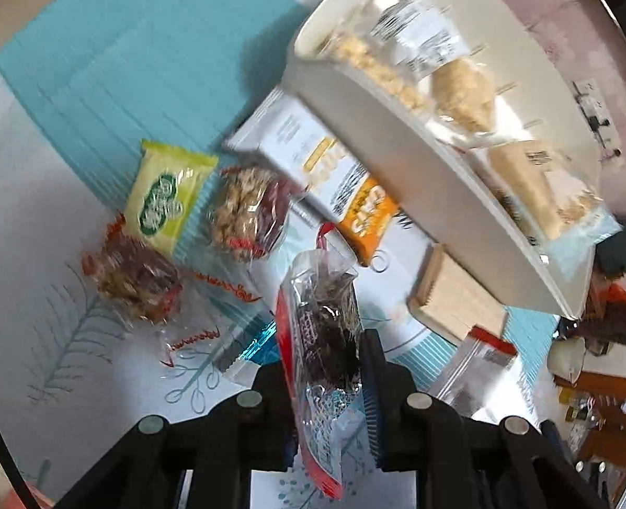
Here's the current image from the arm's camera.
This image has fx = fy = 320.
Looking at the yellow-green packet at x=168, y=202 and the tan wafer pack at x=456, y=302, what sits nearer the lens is the yellow-green packet.
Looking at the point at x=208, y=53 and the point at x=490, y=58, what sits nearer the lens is the point at x=208, y=53.
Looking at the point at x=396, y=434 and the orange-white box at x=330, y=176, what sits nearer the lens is the point at x=396, y=434.
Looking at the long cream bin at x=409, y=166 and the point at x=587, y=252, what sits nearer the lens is the long cream bin at x=409, y=166.
